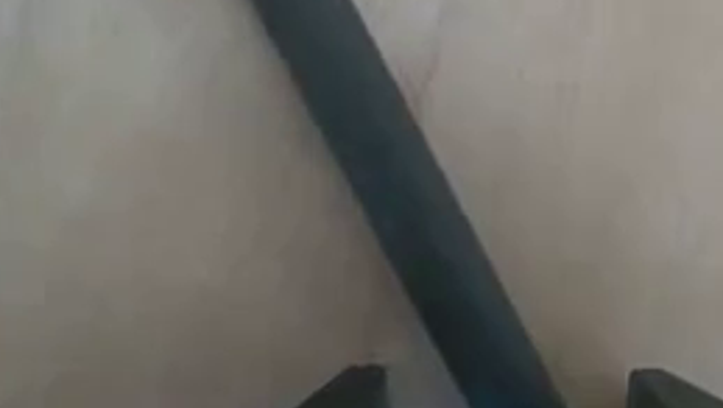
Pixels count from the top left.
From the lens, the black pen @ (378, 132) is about 92 mm away.
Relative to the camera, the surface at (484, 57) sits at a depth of 94 mm.
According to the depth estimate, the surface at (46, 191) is 93 mm from the camera.
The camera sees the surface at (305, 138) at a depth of 94 mm.
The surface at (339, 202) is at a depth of 94 mm.
